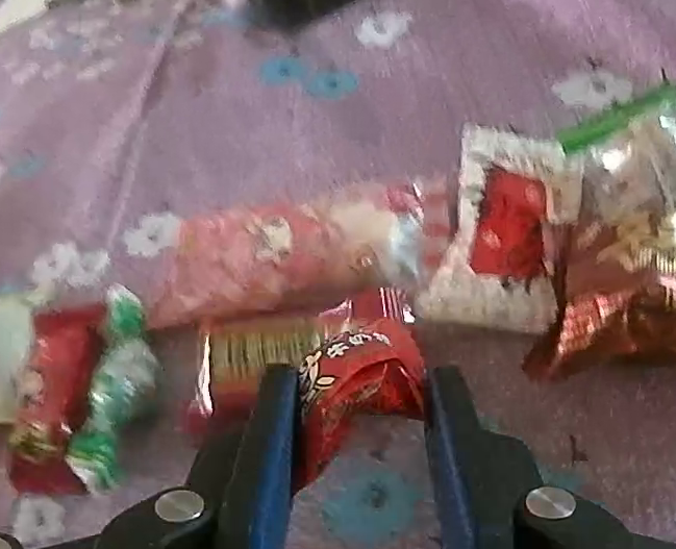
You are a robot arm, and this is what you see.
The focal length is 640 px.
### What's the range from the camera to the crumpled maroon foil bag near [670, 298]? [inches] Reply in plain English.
I'd say 4.8 inches.

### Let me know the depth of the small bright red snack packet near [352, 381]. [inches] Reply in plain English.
4.4 inches.

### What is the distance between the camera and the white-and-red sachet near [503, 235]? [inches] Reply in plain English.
Estimated at 6.5 inches.

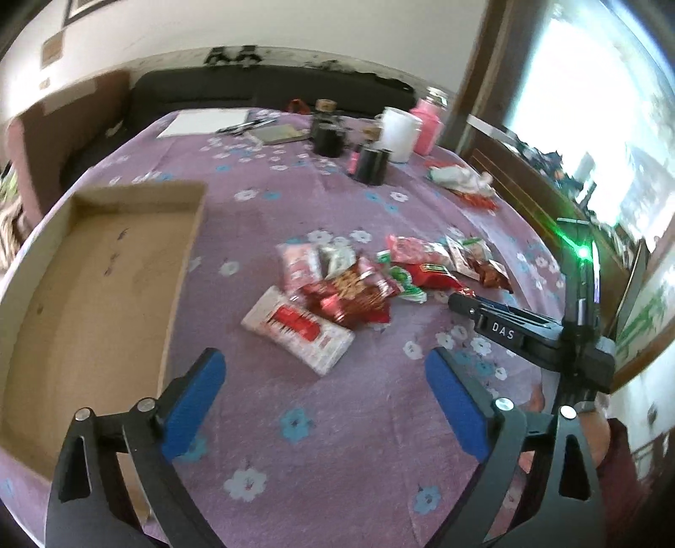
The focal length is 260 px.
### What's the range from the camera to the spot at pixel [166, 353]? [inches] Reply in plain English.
I'd say 5.0 inches.

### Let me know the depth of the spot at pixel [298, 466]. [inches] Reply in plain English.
5.1 inches.

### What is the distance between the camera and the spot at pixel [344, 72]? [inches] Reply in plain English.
Estimated at 49.0 inches.

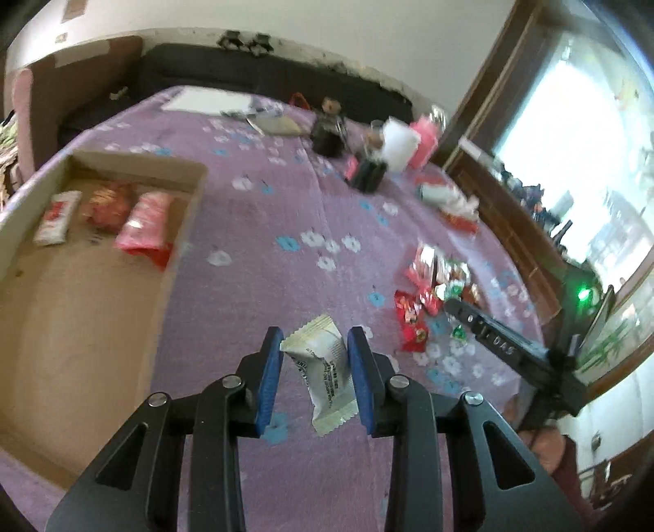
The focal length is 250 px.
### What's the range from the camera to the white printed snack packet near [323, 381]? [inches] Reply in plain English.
I'd say 4.2 inches.

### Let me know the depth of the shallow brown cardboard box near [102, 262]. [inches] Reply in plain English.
6.2 inches.

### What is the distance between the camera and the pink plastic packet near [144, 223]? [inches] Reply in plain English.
Estimated at 7.0 inches.

